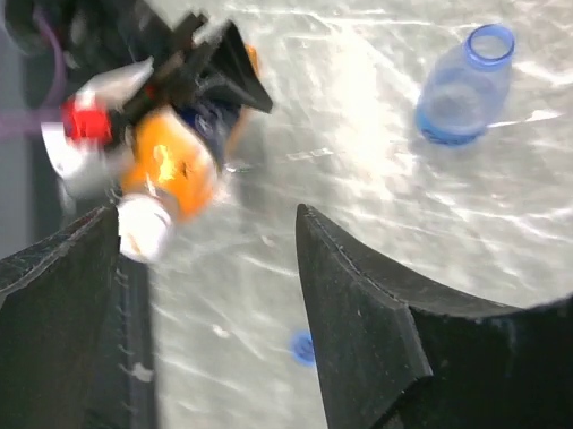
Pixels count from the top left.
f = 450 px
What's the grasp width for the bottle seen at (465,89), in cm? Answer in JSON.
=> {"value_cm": 5.8}
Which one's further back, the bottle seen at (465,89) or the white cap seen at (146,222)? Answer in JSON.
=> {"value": "bottle"}
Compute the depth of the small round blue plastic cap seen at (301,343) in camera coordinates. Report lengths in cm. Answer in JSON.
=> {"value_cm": 44.2}
